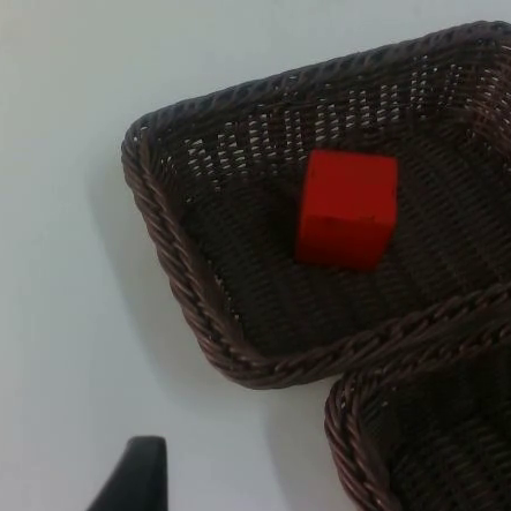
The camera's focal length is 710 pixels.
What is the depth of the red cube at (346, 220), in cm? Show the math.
True size ≈ 6.8 cm
Endpoints: (341, 266), (355, 153)
Size in pixels = √((355 − 341)² + (266 − 153)²) = 114 px
Depth = focal length × true size / size in pixels = 710 × 6.8 / 114 = 42.4 cm
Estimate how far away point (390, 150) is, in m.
0.487
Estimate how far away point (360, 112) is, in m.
0.473
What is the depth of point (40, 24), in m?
0.564
